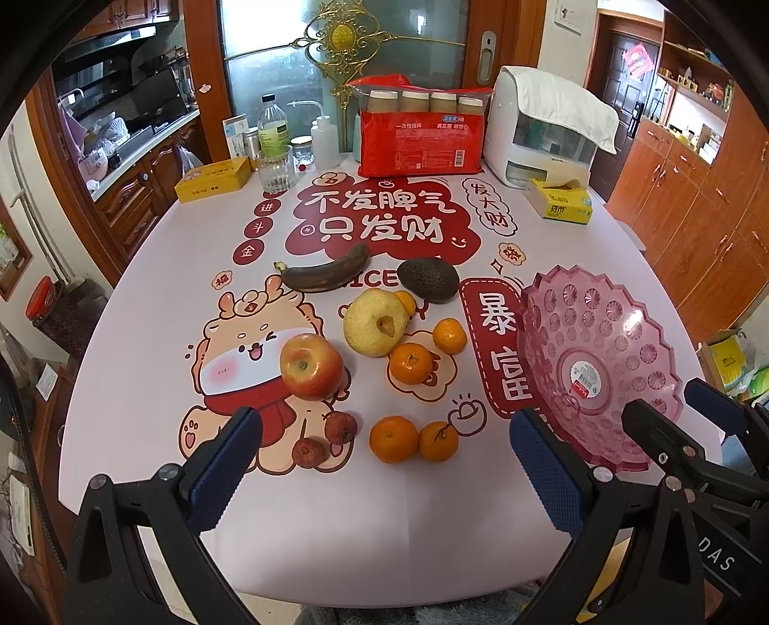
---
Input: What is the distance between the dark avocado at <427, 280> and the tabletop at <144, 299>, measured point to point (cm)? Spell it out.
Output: Forty-six centimetres
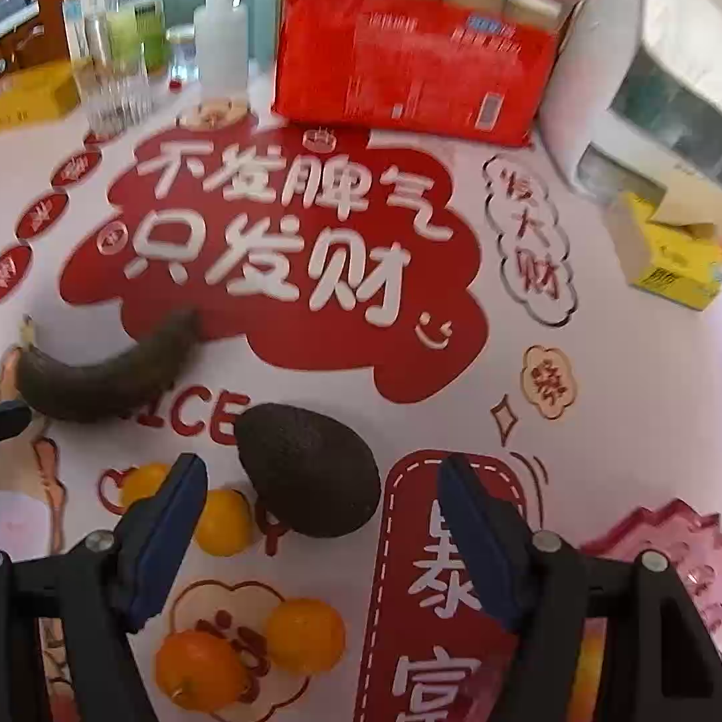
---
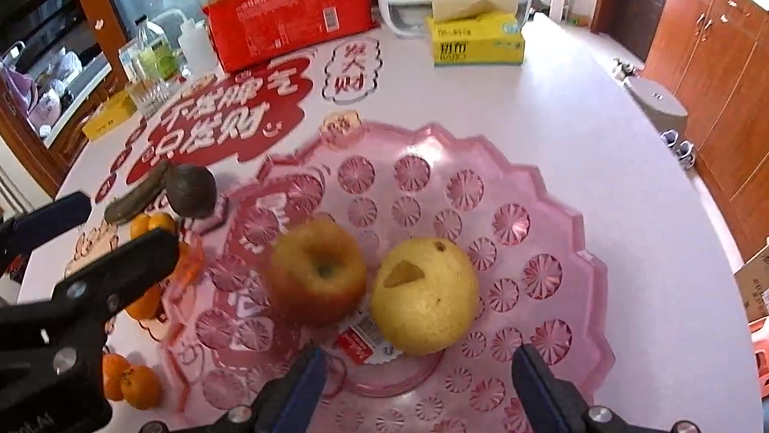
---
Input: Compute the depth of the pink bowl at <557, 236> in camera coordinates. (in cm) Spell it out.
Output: Nineteen centimetres
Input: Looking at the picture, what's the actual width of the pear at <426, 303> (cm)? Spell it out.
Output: Seven centimetres
